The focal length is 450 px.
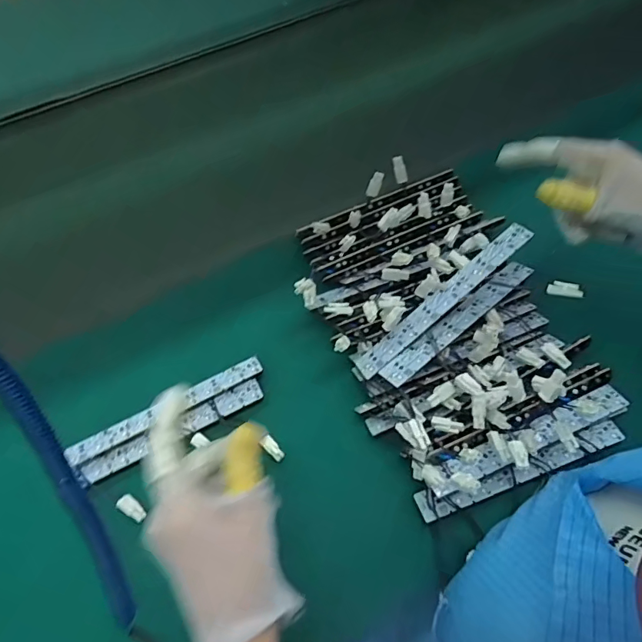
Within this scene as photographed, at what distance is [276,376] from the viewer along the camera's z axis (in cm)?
44.5

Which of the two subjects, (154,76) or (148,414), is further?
(154,76)

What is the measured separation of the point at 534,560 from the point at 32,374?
48.0 centimetres

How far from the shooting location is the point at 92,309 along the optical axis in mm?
494

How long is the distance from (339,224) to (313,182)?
1.006ft

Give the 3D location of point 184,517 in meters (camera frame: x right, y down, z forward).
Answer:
(-0.080, 0.116, 0.267)

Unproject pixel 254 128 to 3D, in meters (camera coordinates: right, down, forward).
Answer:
(-0.106, -0.305, 0.709)

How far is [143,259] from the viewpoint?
49.4cm

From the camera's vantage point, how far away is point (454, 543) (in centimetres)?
37.4

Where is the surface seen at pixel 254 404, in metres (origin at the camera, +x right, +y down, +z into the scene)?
(-0.063, 0.079, 0.433)

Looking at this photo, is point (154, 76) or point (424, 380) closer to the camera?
point (424, 380)

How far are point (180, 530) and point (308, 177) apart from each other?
24.60 inches

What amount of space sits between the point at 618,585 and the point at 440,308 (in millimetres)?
247

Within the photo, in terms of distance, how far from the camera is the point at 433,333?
1.371ft

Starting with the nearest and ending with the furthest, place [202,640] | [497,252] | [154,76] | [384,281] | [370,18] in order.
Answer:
[202,640], [497,252], [384,281], [154,76], [370,18]

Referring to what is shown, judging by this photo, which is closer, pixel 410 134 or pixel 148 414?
pixel 148 414

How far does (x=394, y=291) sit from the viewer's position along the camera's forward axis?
0.46 meters

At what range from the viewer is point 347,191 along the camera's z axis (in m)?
0.77

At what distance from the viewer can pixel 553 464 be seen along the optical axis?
15.55 inches

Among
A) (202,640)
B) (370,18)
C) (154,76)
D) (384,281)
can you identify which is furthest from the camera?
(370,18)

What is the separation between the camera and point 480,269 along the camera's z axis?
15.92 inches

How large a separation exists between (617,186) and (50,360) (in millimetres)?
556

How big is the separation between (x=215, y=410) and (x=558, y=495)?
11.27 inches
